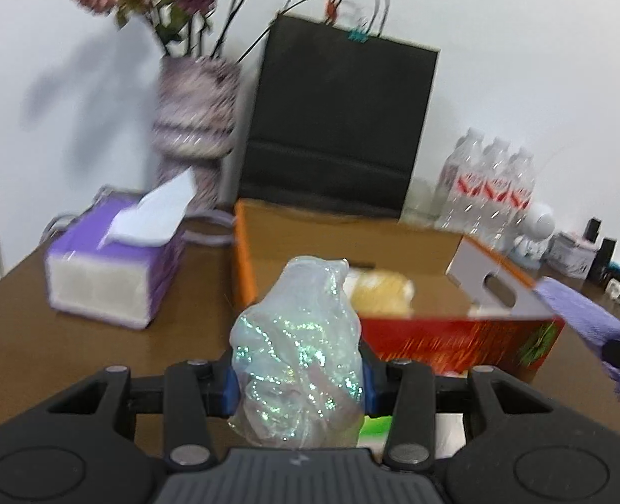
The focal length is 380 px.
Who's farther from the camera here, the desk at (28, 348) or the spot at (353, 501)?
The desk at (28, 348).
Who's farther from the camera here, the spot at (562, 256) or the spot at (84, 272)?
The spot at (562, 256).
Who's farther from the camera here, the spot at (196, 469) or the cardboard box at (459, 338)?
The cardboard box at (459, 338).
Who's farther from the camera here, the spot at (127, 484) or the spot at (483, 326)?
The spot at (483, 326).
